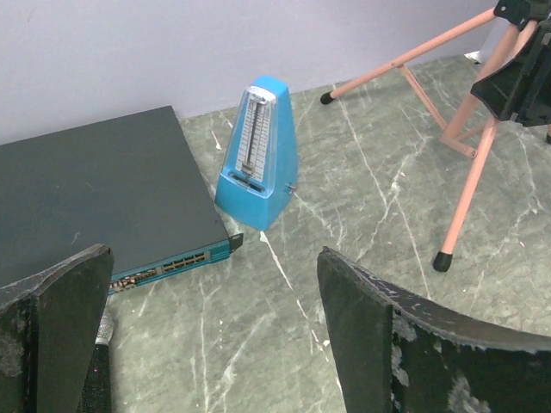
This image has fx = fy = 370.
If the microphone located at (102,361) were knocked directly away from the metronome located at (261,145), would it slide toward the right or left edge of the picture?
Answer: Left.
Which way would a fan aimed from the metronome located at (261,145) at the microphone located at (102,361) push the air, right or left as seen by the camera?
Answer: Left.
